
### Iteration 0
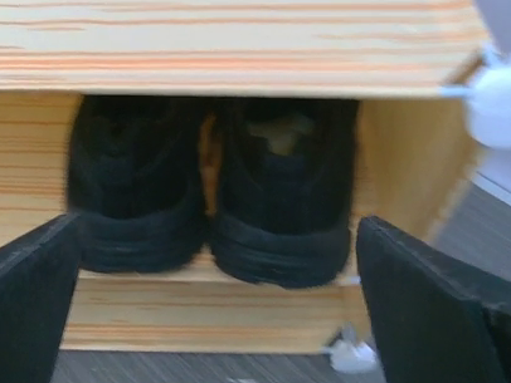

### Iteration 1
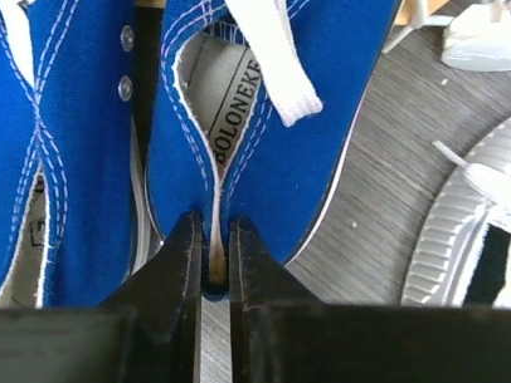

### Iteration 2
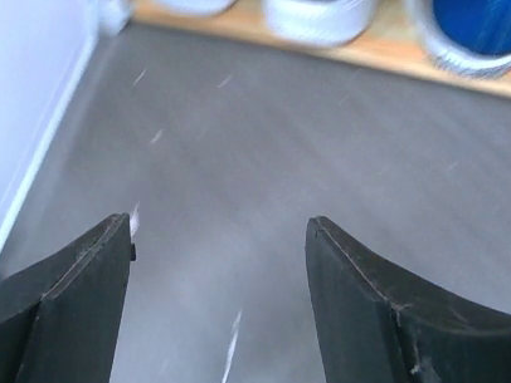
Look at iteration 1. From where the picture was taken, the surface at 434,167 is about 206 millimetres away.
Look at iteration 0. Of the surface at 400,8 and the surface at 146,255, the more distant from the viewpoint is the surface at 146,255.
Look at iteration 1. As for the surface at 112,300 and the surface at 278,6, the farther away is the surface at 278,6.
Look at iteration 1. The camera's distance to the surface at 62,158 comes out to 138 millimetres.
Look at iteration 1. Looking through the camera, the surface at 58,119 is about 137 millimetres away.
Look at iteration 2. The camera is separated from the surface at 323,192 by 329 millimetres.
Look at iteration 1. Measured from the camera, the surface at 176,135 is 134 millimetres away.
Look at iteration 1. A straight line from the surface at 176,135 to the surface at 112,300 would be 61 millimetres long.
